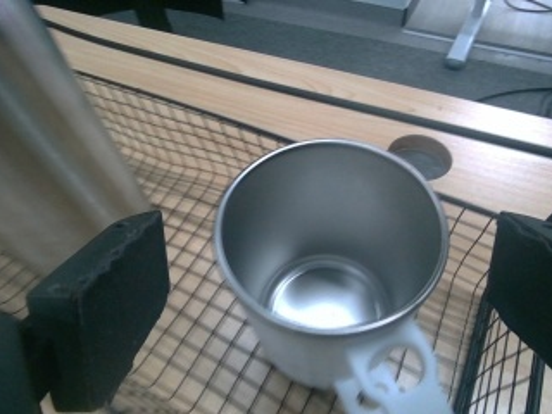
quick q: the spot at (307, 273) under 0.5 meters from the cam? Yes.
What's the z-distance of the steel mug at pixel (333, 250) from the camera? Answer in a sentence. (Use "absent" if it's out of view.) Looking through the camera, the steel mug at pixel (333, 250) is about 0.212 meters away.
